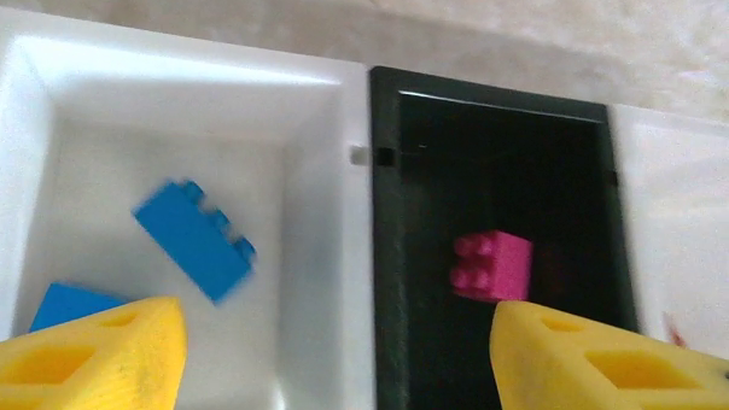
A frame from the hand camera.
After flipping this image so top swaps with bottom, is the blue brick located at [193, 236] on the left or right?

left

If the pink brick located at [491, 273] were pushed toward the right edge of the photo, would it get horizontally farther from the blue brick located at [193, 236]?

yes

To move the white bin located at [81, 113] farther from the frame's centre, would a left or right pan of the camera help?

right

